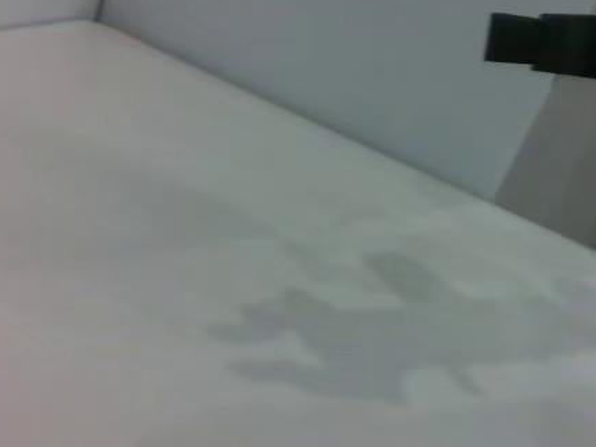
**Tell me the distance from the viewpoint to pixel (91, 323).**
approx. 357 mm

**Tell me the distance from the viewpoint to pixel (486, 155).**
approx. 729 mm

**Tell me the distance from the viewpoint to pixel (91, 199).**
approx. 461 mm

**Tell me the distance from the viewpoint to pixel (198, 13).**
approx. 743 mm

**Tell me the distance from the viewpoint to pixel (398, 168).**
approx. 732 mm

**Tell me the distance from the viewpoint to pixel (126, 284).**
approx. 396 mm

